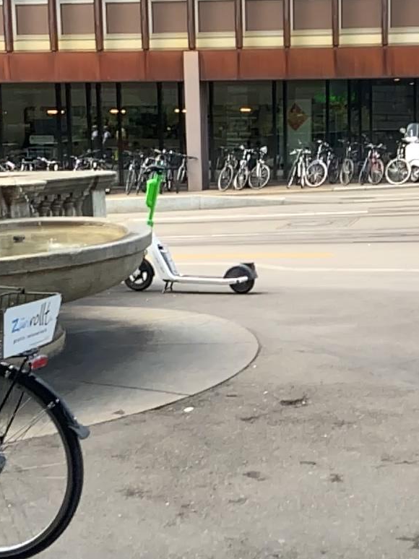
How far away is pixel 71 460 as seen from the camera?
400 cm

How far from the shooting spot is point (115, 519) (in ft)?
14.1

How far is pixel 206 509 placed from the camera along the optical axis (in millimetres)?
4387

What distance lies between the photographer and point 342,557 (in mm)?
3842

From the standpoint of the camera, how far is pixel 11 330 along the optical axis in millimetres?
3800

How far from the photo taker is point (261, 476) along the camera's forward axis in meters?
4.75

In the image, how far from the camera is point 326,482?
183 inches
